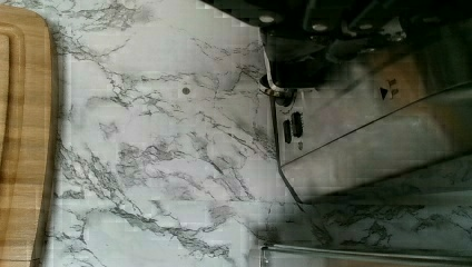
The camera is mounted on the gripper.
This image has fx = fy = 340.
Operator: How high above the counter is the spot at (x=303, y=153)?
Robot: about 6.3 centimeters
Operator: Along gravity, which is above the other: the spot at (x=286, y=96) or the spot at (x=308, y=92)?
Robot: the spot at (x=308, y=92)
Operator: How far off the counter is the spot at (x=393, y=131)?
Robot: about 13.7 centimeters
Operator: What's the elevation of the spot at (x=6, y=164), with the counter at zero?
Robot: about 1.8 centimeters
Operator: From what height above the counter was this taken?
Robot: about 25.7 centimeters
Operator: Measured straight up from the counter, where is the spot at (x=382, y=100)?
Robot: about 13.9 centimeters
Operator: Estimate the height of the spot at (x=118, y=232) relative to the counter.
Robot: about 0.0 centimeters
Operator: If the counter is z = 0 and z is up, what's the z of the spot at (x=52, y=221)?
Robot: about 0.0 centimeters
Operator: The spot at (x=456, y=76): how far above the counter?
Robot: about 16.7 centimeters
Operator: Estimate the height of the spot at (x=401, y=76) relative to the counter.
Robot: about 15.1 centimeters
